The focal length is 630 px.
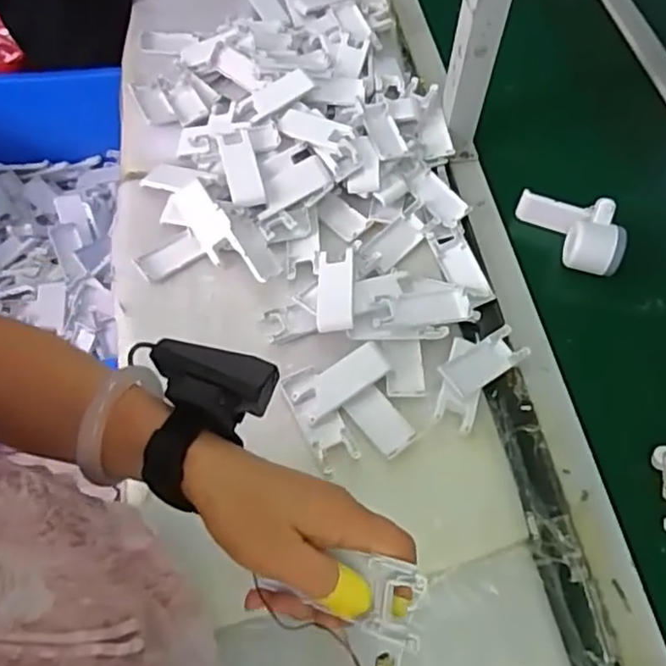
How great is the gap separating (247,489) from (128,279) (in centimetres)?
42.6

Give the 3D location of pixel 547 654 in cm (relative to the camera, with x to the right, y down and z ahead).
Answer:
(17.6, 26.0, 53.7)

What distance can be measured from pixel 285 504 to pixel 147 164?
584 millimetres

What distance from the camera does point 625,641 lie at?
1.803 ft

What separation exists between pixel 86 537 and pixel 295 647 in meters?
0.30

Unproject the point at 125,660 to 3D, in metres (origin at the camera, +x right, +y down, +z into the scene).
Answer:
(-0.098, 0.154, 0.313)

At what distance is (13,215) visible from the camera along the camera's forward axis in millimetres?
993

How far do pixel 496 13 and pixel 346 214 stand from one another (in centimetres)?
27.3

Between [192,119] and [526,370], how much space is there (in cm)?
49.9

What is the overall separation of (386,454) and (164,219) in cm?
36.1

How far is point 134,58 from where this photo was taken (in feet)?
2.84

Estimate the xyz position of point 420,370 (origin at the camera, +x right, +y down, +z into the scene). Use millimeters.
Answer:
(90, 36, 656)

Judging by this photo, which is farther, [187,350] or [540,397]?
[540,397]

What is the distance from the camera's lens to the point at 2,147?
3.370 feet

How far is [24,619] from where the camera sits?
27.4cm

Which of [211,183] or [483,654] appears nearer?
[483,654]

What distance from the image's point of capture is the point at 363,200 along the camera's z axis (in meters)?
0.75

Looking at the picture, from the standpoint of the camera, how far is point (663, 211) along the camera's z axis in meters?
0.81

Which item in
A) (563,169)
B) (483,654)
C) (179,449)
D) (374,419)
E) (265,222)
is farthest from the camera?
(563,169)

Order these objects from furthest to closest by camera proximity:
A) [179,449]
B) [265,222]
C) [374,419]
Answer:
[265,222]
[374,419]
[179,449]

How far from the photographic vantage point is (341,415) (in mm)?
616

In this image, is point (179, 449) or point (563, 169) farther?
point (563, 169)

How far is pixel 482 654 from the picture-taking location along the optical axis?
541 mm
